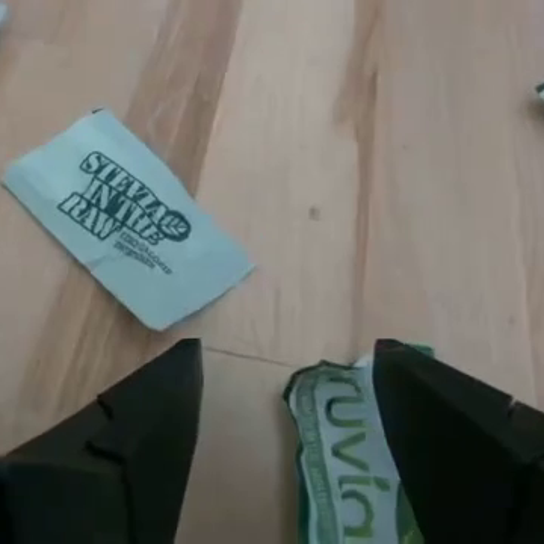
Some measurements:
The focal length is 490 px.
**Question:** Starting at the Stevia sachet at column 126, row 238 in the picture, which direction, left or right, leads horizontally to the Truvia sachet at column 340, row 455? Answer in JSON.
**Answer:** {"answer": "right"}

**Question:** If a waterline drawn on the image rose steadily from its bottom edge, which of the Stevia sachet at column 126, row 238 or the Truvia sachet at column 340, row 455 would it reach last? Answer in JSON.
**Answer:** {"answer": "the Stevia sachet"}

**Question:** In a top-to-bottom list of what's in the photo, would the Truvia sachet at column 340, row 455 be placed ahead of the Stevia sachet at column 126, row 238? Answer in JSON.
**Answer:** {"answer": "no"}

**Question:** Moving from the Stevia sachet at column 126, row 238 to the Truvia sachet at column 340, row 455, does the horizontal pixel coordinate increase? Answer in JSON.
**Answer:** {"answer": "yes"}

